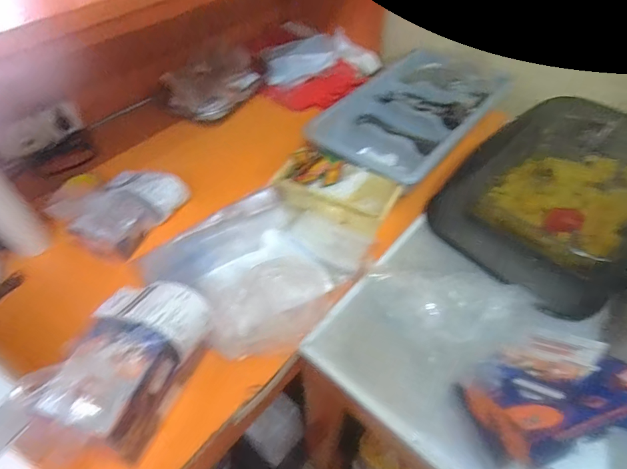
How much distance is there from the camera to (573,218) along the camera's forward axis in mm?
679

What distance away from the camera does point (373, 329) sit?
579 millimetres

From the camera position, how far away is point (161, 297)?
0.527m

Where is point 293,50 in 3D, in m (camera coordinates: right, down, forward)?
(-0.054, -0.485, 1.001)

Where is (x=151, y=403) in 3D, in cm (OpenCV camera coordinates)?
(-21.0, 22.0, 49.3)

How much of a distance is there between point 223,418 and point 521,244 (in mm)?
553

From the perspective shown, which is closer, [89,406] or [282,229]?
[89,406]

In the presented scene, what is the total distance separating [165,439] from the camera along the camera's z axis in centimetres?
51.7

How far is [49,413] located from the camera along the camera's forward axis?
1.376 ft

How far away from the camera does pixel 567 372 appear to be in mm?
457

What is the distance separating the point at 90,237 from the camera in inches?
27.69

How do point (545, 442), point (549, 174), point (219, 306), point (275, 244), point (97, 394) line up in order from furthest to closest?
point (549, 174)
point (275, 244)
point (219, 306)
point (97, 394)
point (545, 442)

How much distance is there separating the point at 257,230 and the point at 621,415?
56.6 centimetres

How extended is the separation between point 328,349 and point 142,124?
708mm

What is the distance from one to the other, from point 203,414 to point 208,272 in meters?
0.230

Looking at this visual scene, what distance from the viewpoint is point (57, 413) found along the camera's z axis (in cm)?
42.0

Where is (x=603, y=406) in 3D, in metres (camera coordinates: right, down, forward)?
(0.314, 0.186, 0.410)

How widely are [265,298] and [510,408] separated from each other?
1.169ft

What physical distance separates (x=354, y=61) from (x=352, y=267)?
0.659m

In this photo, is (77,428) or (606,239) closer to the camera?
(77,428)

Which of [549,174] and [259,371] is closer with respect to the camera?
[259,371]

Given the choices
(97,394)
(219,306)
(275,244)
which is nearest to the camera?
(97,394)

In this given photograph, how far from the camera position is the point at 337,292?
633 mm
